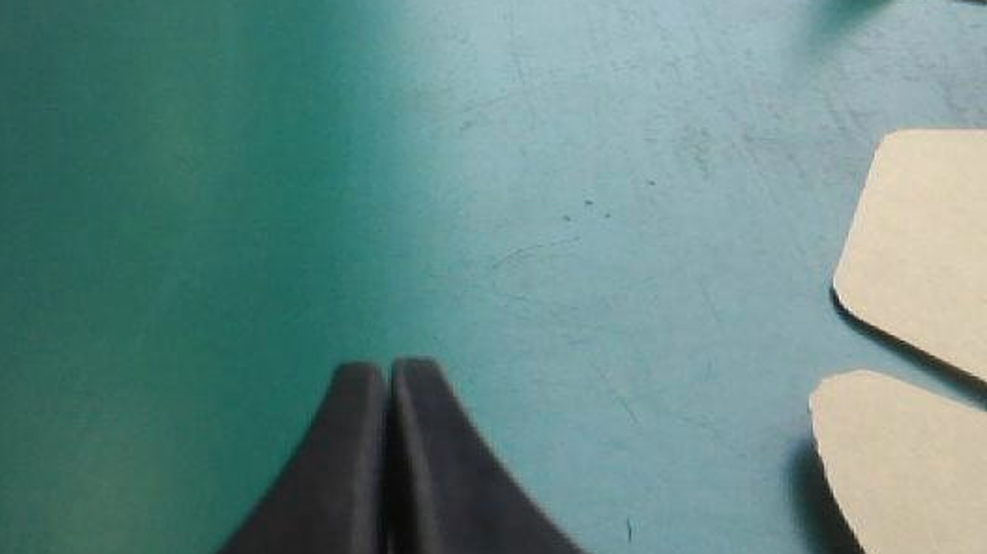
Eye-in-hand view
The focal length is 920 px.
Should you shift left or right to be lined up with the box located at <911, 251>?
right

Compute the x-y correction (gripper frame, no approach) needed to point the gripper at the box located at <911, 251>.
right: 19.0 cm, then down: 6.9 cm

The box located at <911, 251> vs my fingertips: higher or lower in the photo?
higher

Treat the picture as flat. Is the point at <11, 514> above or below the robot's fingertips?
below

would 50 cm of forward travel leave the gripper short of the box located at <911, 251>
nope

